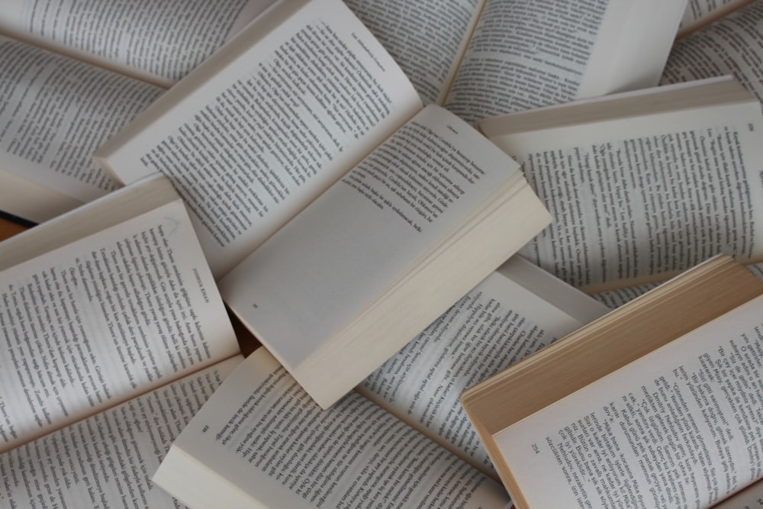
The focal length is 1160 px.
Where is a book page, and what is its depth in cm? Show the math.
Position in the image: (364, 245)
Opposite edges: (263, 343), (476, 133)
Apparent span = sqrt((476 - 263)**2 + (343 - 133)**2) = 299 px
Real span ~ 19.5 cm
Distance from the camera = focal length * real span / apparent span = 1160 * 19.5 / 299 = 75.7 cm
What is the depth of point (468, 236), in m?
0.751
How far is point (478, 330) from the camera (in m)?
0.765
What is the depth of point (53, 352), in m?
0.729
